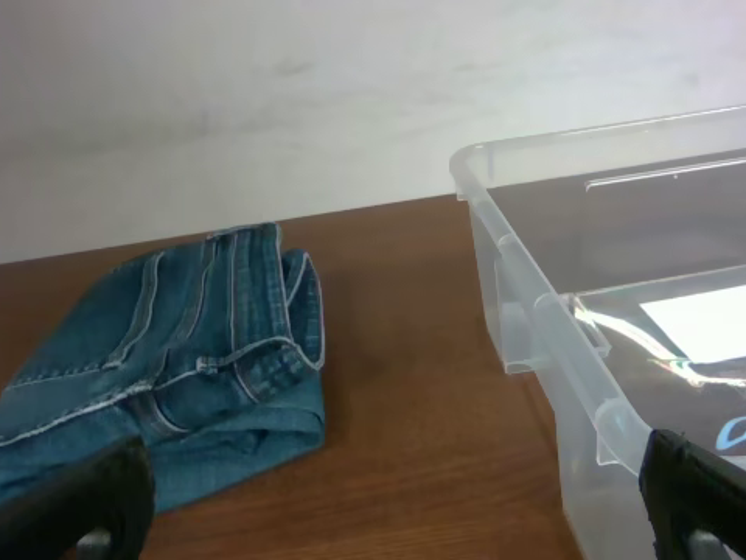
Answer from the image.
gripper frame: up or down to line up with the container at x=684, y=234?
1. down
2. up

1. down

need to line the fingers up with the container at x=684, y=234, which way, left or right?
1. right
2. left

1. right

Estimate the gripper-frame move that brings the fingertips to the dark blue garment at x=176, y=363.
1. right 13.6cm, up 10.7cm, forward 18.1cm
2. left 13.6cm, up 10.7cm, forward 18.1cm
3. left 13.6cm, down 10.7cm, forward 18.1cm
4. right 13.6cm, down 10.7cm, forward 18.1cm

3. left 13.6cm, down 10.7cm, forward 18.1cm

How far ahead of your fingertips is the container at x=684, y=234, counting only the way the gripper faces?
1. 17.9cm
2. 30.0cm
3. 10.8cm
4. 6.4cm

2. 30.0cm

